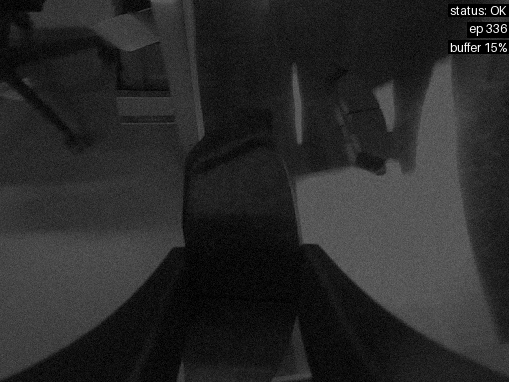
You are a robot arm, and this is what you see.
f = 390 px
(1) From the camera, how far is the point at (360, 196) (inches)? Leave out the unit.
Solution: 13.3
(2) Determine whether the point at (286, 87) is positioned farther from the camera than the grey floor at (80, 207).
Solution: No.
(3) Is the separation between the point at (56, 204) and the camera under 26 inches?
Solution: No.
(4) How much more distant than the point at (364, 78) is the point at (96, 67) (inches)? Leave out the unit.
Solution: 42.6
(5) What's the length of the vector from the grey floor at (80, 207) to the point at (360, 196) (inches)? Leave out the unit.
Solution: 41.7
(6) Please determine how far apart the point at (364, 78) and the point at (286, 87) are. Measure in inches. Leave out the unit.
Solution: 2.9
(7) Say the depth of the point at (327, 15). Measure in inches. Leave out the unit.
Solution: 16.7
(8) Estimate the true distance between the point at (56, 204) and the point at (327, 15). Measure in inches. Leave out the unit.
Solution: 41.7
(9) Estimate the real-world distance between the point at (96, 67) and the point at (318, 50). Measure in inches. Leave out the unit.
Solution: 49.3
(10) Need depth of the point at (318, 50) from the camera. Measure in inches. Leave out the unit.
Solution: 16.0
